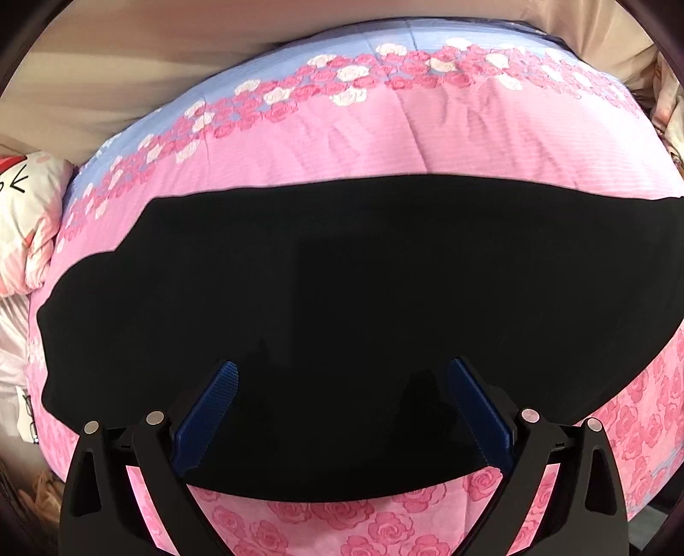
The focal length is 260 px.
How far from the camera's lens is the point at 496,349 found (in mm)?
131

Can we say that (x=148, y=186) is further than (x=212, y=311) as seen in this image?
Yes

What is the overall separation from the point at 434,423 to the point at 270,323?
0.374 ft

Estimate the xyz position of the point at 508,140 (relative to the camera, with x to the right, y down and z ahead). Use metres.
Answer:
(0.148, -0.131, 0.181)

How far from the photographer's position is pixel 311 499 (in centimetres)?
12.7

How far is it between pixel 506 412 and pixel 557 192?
0.601 ft

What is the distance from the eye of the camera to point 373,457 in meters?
0.131

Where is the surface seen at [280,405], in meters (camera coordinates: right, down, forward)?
(-0.038, 0.072, 0.146)

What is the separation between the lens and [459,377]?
4.04 inches

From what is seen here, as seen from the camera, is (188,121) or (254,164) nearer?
(254,164)

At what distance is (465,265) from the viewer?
0.487 ft

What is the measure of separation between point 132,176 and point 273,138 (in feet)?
0.867

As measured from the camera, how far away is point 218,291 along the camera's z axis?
0.566ft

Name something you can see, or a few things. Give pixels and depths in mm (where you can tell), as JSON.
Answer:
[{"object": "cat-face pillow", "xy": [30, 222]}, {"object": "pink rose bedsheet", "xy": [342, 141], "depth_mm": 210}]

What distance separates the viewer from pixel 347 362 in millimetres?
145

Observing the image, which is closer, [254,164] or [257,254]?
[257,254]

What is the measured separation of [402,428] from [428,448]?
0.79 inches

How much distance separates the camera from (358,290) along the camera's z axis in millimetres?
156
